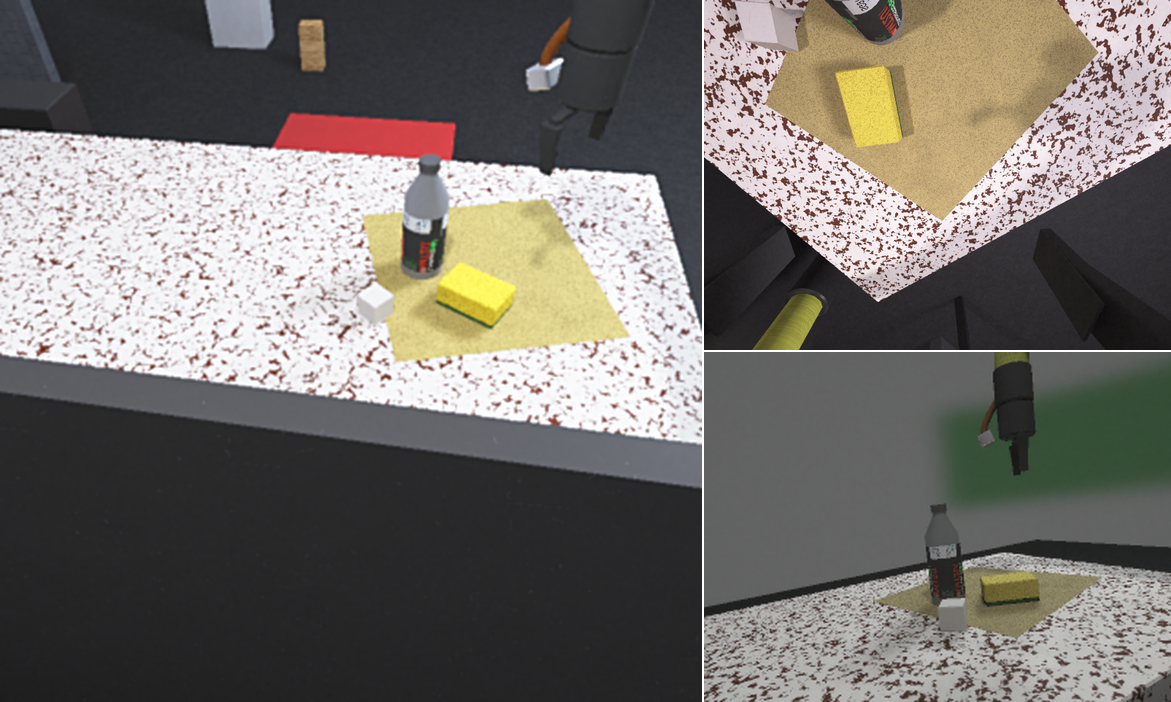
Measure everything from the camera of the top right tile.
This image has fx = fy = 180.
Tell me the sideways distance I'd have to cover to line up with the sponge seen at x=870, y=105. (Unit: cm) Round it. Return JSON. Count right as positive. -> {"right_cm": -8}
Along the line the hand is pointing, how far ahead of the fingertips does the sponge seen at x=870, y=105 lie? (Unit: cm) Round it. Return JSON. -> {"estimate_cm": 19}
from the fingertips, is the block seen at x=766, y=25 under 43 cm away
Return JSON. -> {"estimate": true}
